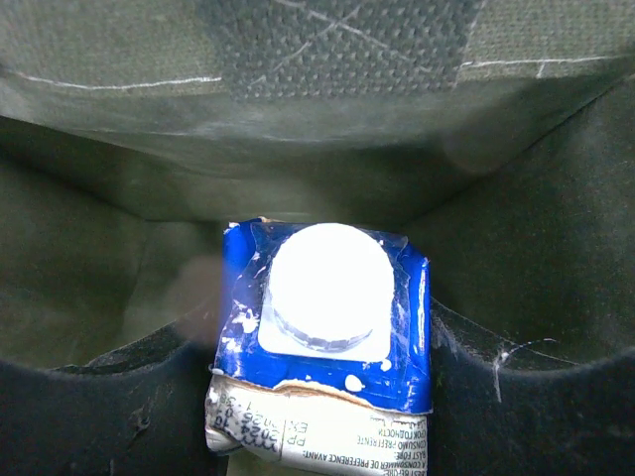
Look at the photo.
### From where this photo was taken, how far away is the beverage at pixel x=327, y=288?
around 86 mm

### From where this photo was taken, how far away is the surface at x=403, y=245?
around 104 mm

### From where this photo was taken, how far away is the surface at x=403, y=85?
around 101 mm

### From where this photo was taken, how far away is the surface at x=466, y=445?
around 72 mm

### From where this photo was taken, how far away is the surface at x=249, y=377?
around 87 mm

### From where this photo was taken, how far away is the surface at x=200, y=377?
around 85 mm

